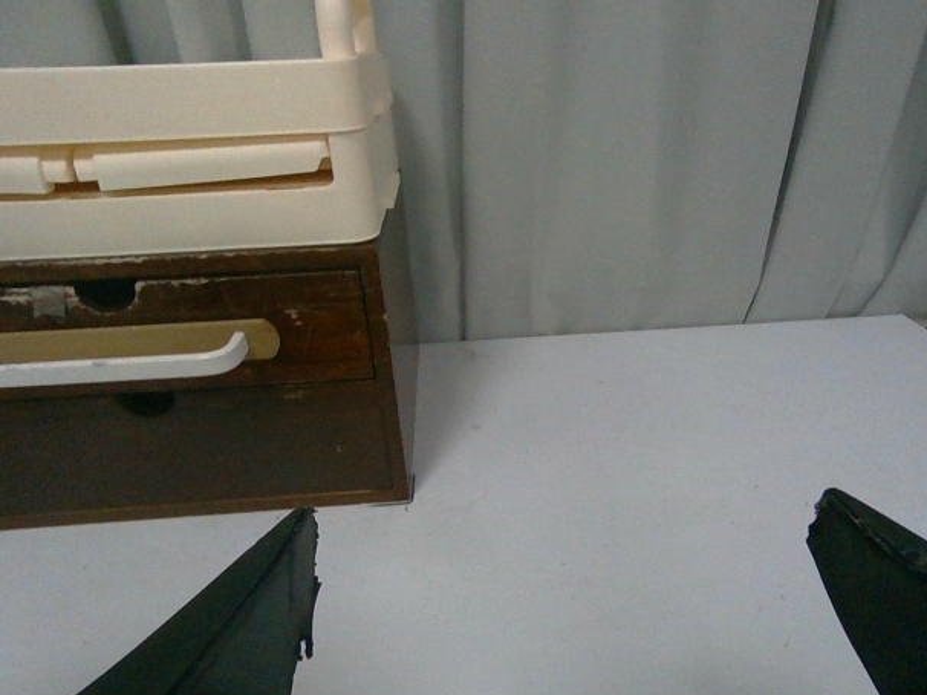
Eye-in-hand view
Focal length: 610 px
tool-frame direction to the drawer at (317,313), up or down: down
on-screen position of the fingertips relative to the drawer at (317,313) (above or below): below
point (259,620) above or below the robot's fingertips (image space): below
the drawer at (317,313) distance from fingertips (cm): 32.8
